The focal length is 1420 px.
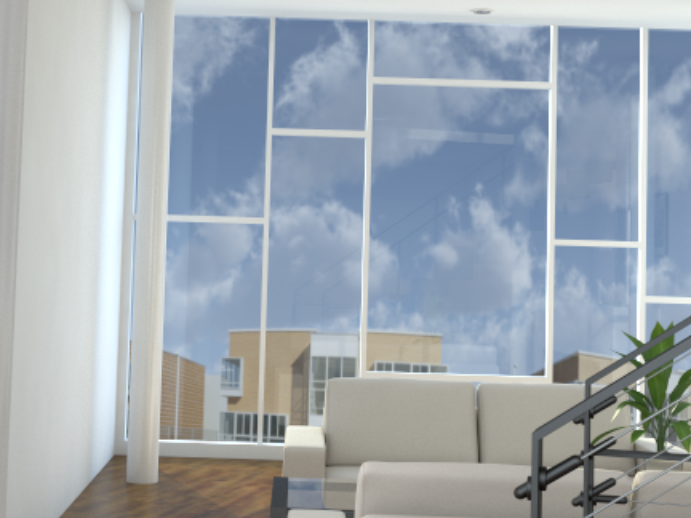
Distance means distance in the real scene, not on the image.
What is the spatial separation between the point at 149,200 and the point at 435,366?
6.57 ft

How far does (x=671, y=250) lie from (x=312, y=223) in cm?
196

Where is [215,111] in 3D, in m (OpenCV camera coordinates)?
(-0.72, -0.81, 7.74)

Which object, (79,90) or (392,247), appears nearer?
(79,90)

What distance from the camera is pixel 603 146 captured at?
786cm

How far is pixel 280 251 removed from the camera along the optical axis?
775 cm

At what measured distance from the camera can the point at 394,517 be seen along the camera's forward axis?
10.8 feet

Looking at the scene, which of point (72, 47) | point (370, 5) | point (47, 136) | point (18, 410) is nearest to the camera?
point (18, 410)

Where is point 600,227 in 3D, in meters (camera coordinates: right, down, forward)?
(1.39, -0.17, 7.85)

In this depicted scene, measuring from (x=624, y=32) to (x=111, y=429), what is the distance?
11.6 ft

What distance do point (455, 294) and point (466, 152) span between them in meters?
0.78

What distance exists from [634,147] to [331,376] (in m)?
2.08

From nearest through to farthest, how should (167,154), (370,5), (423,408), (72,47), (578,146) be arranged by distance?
(72,47) → (423,408) → (167,154) → (370,5) → (578,146)

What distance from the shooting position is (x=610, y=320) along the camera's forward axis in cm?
785

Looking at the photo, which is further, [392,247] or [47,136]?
[392,247]

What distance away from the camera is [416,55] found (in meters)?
7.80

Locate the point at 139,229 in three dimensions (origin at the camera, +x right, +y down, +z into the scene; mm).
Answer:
(-973, -140, 6674)

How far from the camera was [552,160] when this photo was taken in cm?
781

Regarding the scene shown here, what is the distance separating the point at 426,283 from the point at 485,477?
4472 mm

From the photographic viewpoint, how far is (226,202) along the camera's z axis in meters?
7.74

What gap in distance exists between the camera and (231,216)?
305 inches

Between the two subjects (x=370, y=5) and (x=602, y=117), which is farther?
(x=602, y=117)

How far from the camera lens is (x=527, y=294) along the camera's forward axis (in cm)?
782
